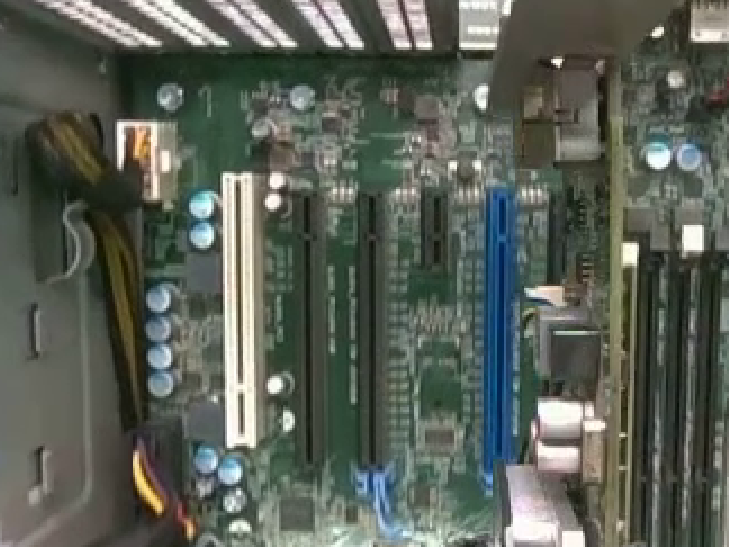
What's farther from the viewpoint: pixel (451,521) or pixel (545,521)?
Pixel (451,521).
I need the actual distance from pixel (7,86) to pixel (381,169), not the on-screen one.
Around 109 mm.
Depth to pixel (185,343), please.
Around 298 mm.
